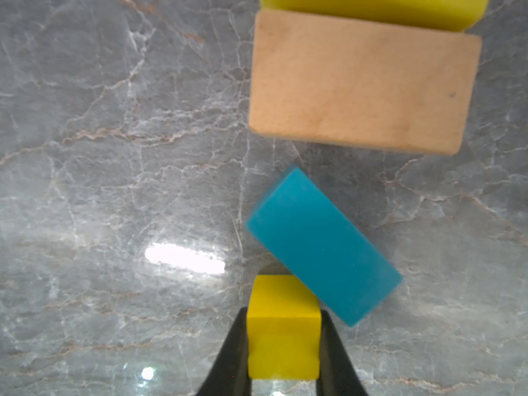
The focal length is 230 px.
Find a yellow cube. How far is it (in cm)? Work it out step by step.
Pixel: (284, 314)
Edges: (247, 326), (320, 327)
Span in the image = √((320 − 247)² + (327 − 326)²) = 73 px
True span ≈ 2.6 cm
Distance from the camera = focal length × true span ÷ span in the image = 230 × 2.6 ÷ 73 = 8.2 cm
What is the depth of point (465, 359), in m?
0.107
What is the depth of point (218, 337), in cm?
10.4
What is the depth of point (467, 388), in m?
0.110
